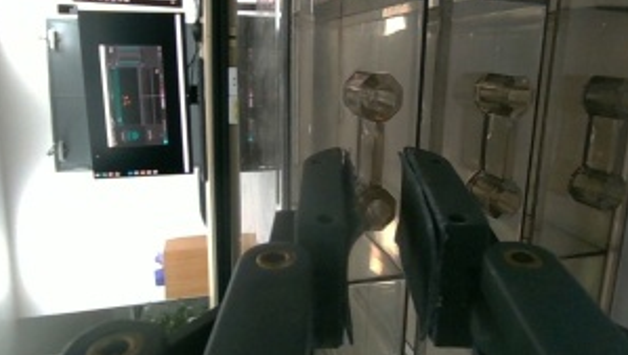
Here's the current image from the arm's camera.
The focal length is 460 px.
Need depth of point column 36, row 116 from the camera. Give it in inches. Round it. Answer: approx. 160 inches
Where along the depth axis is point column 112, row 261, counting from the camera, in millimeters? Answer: approx. 4507 millimeters
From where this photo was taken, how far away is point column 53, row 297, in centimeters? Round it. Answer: approx. 446 centimeters
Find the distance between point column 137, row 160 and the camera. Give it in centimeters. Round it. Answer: approx. 199 centimeters
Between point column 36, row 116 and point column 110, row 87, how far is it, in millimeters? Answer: approx. 2751 millimeters
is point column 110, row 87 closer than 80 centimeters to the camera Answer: no
